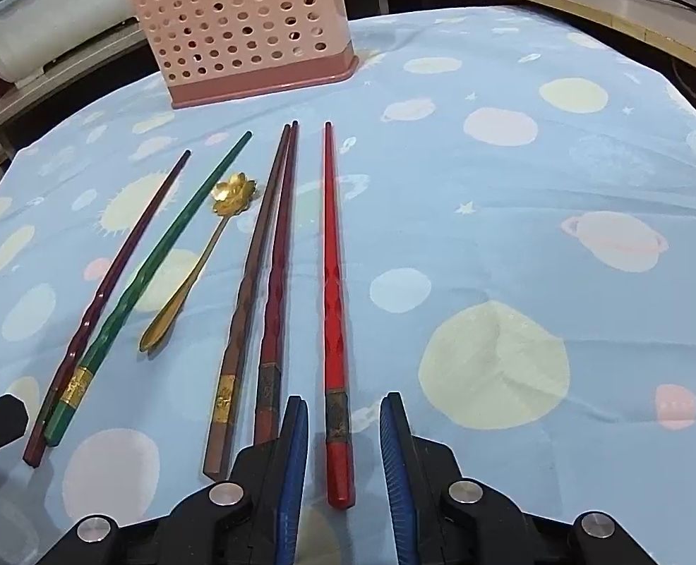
Point (330,300) lies at roughly 178 millimetres from the camera.
The z-distance from the camera to point (420,259) is 189 millimetres.
The distance from point (92,403) to point (537,276) is 202 millimetres.
The z-distance from the camera to point (440,391) is 145 millimetres.
The estimated depth of point (207,213) from the camera is 246 millimetres.
